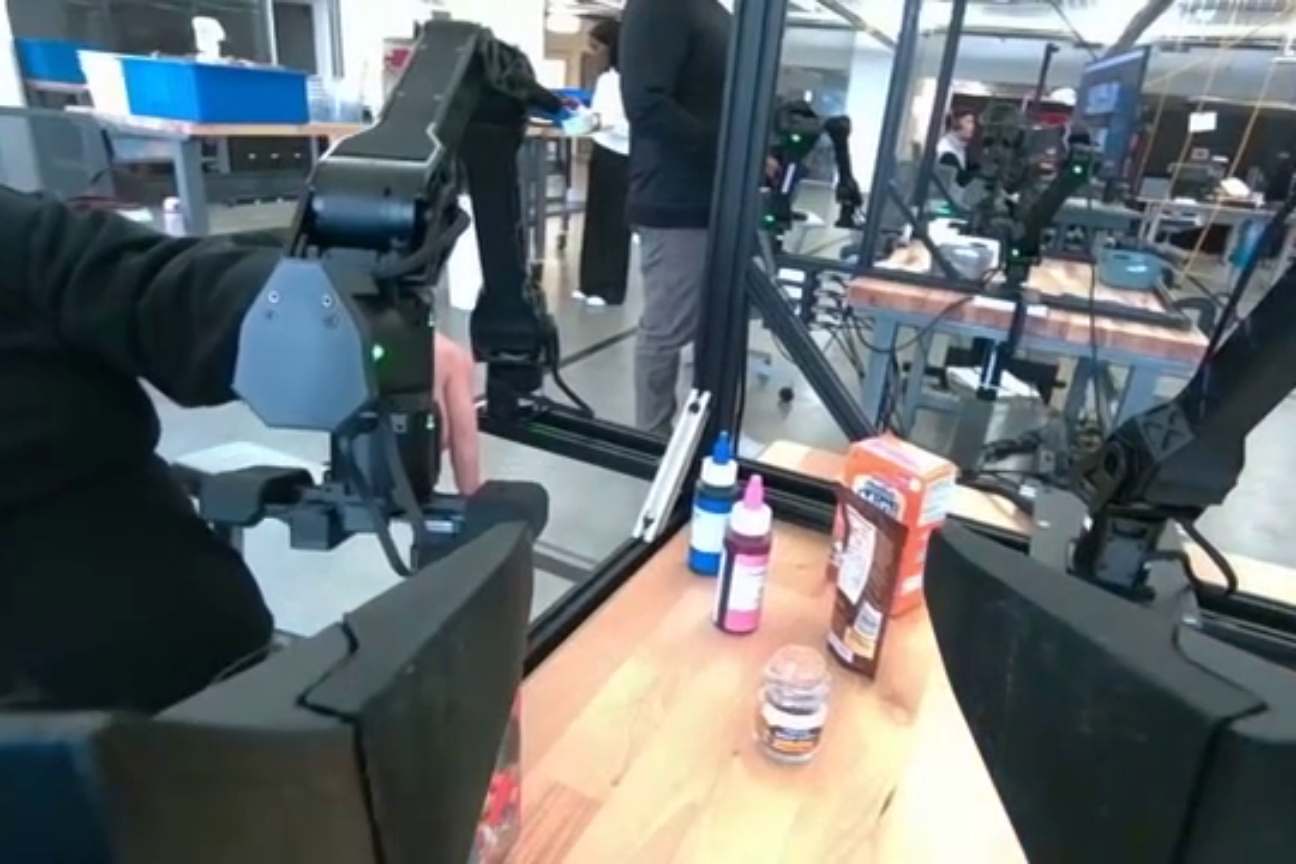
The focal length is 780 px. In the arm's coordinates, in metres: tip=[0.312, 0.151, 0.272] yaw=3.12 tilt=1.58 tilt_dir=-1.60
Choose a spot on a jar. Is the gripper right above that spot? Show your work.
Jar: at (798, 680)
Where the gripper would land: below the image
Error right in the image ≈ 0.084 m
Error up in the image ≈ 0.272 m
Image right, in the arm's axes = (cos(yaw), sin(yaw)) = (cos(3.12), sin(3.12)) = (-1.000, 0.022)
Image up, in the arm's axes = (-sin(yaw), cos(yaw)) = (-0.022, -1.000)
Move = error right × image right + error up × image up = 0.084 × (-1.000, 0.022) + 0.272 × (-0.022, -1.000) = (-0.090, -0.270) m
Target = tip + move = (0.312, 0.151) + (-0.090, -0.270) = (0.222, -0.119) m
Length of the move = √((-0.090)² + (-0.270)²) = 0.285 m
Lined up (within 0.02 m)? 0.285 ≥ 0.02, so no
